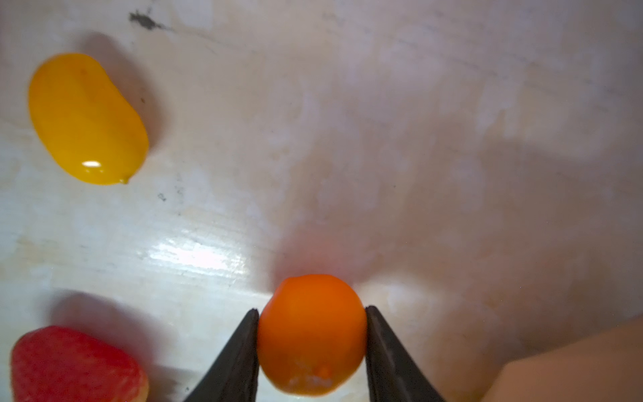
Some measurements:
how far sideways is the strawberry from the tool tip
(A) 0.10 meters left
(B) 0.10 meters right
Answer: A
